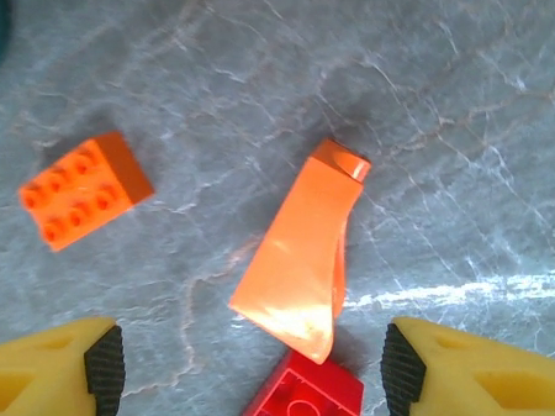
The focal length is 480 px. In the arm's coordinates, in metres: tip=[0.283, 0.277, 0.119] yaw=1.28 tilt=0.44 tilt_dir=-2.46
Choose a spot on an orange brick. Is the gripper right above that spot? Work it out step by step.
Orange brick: at (95, 183)
Spot straight below the gripper: (326, 228)
Error right in the picture ~ -0.096 m
Error up in the picture ~ 0.003 m
Picture right, in the arm's axes = (cos(yaw), sin(yaw)) = (cos(1.28), sin(1.28)) = (0.287, 0.958)
Picture up, in the arm's axes = (-sin(yaw), cos(yaw)) = (-0.958, 0.287)
Move = error right * picture right + error up * picture up = -0.096 * (0.287, 0.958) + 0.003 * (-0.958, 0.287) = (-0.030, -0.091) m
Goal = tip + move = (0.283, 0.277) + (-0.030, -0.091) = (0.253, 0.186) m
Distance to move = sqrt((-0.030)**2 + (-0.091)**2) = 0.096 m
Lined up (within 0.02 m)? 0.096 >= 0.02, so no
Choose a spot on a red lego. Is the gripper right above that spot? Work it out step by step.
Red lego: at (304, 409)
Spot straight below the gripper: (326, 228)
Error right in the picture ~ -0.008 m
Error up in the picture ~ -0.080 m
Picture right, in the arm's axes = (cos(yaw), sin(yaw)) = (cos(1.28), sin(1.28)) = (0.287, 0.958)
Picture up, in the arm's axes = (-sin(yaw), cos(yaw)) = (-0.958, 0.287)
Move = error right * picture right + error up * picture up = -0.008 * (0.287, 0.958) + (-0.080) * (-0.958, 0.287) = (0.074, -0.031) m
Goal = tip + move = (0.283, 0.277) + (0.074, -0.031) = (0.357, 0.246) m
Distance to move = sqrt(0.074**2 + (-0.031)**2) = 0.080 m
Lined up (within 0.02 m)? 0.080 >= 0.02, so no
